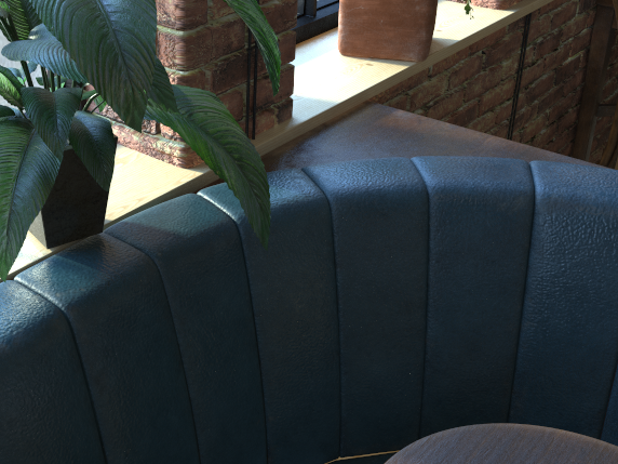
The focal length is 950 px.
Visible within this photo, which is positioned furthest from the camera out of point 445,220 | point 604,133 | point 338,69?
point 604,133

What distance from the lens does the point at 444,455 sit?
1.31 meters

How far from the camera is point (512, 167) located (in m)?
1.70

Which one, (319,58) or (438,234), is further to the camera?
(319,58)

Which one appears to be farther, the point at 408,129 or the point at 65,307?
the point at 408,129

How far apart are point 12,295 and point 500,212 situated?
2.66ft

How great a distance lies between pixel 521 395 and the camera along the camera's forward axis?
1725 millimetres

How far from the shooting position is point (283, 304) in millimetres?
1559

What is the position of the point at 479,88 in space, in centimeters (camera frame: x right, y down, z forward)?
(43, -37, 255)

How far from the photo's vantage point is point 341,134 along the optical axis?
187 centimetres

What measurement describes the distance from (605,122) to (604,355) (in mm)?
2069

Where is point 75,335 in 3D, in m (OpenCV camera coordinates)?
(-0.31, 0.14, 1.27)

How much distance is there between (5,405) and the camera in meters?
1.17

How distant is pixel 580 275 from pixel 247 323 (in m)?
0.54

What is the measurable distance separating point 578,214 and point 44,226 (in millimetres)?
853

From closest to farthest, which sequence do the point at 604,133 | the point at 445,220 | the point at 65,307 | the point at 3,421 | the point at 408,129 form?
the point at 3,421 → the point at 65,307 → the point at 445,220 → the point at 408,129 → the point at 604,133

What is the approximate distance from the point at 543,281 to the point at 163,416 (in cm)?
67

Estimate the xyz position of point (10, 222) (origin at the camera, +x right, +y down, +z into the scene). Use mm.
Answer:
(-375, -10, 1166)

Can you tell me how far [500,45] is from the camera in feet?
8.47

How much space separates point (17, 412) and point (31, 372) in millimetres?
52

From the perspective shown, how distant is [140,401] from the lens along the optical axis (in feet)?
4.47

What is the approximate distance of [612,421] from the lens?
170 centimetres
